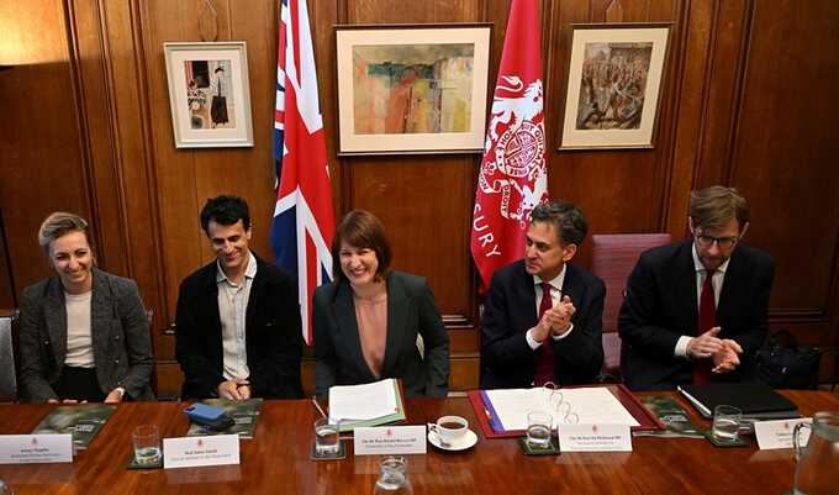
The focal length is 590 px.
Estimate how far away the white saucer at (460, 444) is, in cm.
146.5
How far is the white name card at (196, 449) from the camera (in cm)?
140.5
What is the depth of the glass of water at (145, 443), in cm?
140.4
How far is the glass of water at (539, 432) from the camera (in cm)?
146.7
